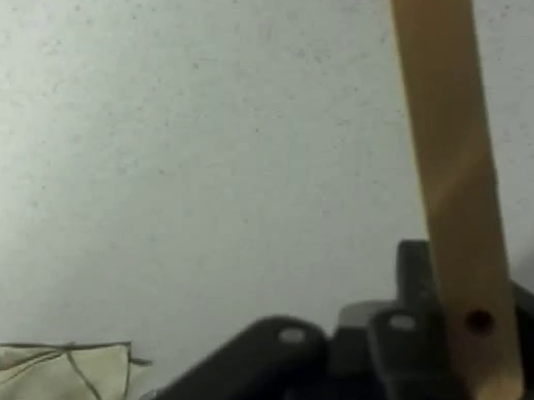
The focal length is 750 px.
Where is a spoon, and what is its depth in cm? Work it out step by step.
Location: (442, 80)
Opposite edges: (409, 119), (487, 108)
Span in pixels = √((487 − 409)² + (119 − 108)²) = 79 px
Real span ≈ 1.2 cm
Depth = focal length × real span / span in pixels = 750 × 1.2 / 79 = 11.4 cm
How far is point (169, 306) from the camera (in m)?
0.527
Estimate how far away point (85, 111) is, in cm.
38.7
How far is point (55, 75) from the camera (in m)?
0.368
